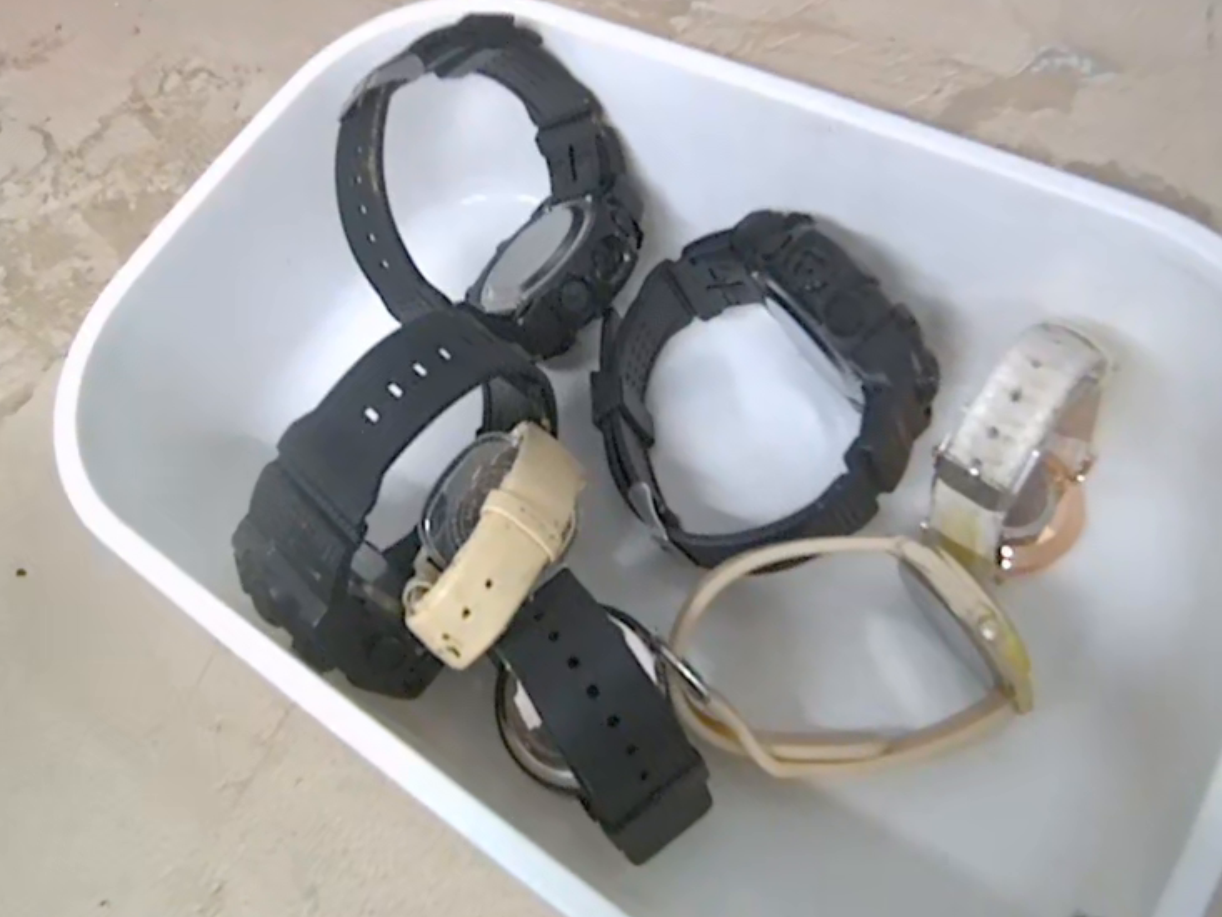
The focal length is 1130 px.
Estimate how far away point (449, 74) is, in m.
0.297
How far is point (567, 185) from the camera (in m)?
0.307
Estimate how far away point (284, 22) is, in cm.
42.5
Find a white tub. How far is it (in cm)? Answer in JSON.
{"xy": [854, 916], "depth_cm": 22.9}
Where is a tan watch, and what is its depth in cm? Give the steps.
Pixel: (499, 527)
Edges: (412, 634), (560, 441)
Apparent span = √((560 − 412)² + (634 − 441)²) = 243 px
Physical span ≈ 5.1 cm
Distance from the camera = focal length × physical span / apparent span = 1130 × 5.1 / 243 = 23.7 cm
